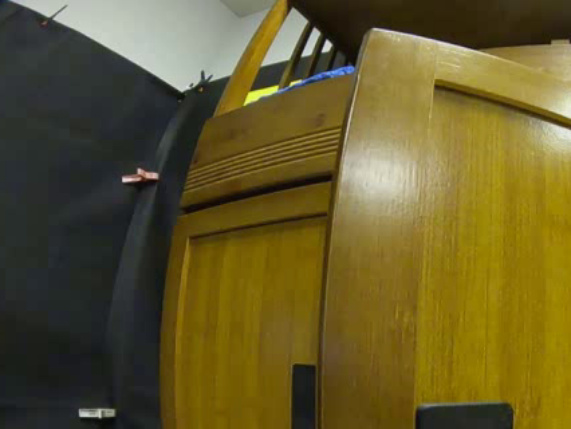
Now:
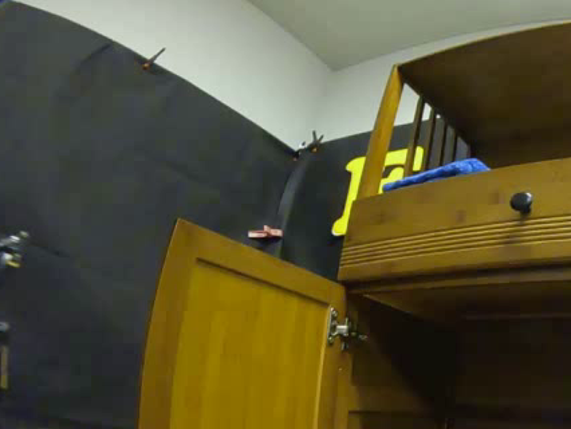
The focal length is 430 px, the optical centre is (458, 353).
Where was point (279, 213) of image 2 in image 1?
[156, 156]
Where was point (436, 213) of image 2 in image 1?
[293, 121]
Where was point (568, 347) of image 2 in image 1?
hidden
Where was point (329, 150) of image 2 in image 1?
[214, 89]
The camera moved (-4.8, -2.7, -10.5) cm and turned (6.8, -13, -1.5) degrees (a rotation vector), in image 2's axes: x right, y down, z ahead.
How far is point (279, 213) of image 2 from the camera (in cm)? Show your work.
In image 1: (156, 156)
Lens distortion: too large to triangulate
Depth ≈ 129.9 cm
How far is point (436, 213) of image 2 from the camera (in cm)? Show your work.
In image 1: (293, 121)
Lens distortion: too large to triangulate
Depth ≈ 53.4 cm
